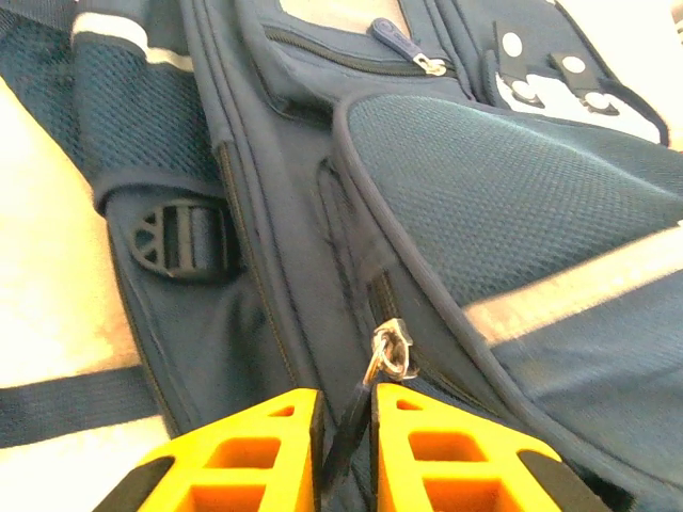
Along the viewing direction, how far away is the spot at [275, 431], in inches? 2.8 in
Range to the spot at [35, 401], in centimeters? 16.8 cm
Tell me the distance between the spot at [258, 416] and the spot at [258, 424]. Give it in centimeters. 0.3 cm
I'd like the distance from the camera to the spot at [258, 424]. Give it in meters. 0.073 m
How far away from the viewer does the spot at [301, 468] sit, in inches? 2.4 in
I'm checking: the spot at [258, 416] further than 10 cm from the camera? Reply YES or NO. NO
